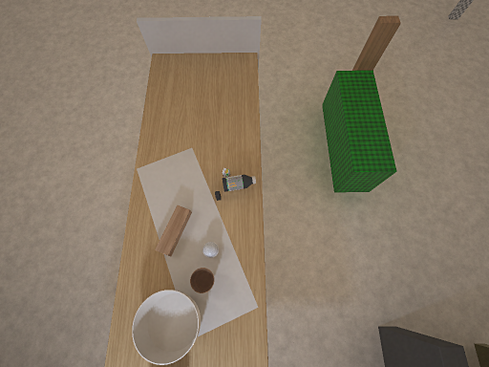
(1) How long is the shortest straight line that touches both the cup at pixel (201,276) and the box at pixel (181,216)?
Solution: 0.113 metres
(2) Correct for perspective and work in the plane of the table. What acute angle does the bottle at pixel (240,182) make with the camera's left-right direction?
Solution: 10 degrees
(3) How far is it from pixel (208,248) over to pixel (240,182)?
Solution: 0.272 metres
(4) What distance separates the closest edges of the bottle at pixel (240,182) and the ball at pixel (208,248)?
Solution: 0.196 metres
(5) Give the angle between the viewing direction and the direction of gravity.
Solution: 21 degrees
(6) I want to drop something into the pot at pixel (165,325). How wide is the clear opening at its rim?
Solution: 0.195 metres
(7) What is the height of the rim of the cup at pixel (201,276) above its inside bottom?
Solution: 0.062 metres
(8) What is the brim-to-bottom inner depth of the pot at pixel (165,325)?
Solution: 0.093 metres
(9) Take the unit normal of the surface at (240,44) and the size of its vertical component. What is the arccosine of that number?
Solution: 90 degrees
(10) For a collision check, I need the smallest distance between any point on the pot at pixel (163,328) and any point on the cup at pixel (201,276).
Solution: 0.023 metres
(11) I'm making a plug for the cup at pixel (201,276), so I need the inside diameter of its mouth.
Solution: 0.077 metres
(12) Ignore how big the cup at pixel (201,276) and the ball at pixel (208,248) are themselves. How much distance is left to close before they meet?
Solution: 0.040 metres
